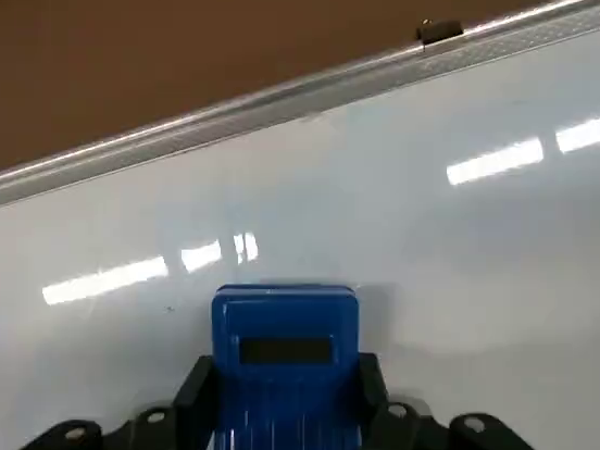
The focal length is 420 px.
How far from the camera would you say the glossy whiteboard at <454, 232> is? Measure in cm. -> Approx. 16.7 centimetres.
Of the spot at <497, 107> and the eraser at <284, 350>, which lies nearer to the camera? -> The eraser at <284, 350>.
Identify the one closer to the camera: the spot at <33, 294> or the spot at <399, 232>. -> The spot at <399, 232>.
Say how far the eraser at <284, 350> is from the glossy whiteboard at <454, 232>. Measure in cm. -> Approx. 8.3 centimetres.
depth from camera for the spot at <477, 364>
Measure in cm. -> Approx. 16.3 centimetres.
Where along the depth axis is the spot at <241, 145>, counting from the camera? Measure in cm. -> Approx. 18.4 centimetres.
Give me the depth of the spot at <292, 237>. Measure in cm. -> Approx. 17.8 centimetres.
